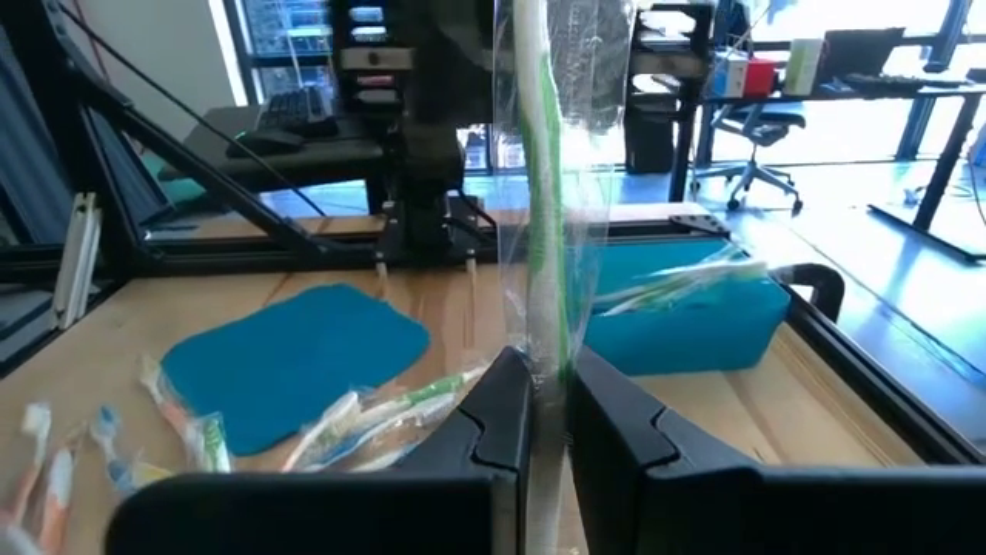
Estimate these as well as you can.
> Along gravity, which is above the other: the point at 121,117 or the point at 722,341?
point at 121,117
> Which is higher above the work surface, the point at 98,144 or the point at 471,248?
point at 98,144
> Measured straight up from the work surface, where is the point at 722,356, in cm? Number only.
1.6
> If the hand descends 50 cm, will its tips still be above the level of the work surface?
no
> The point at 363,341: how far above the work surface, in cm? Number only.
0.0
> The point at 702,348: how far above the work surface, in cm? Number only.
2.6
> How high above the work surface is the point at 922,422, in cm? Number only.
1.5
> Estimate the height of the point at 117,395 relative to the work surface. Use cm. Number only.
0.0
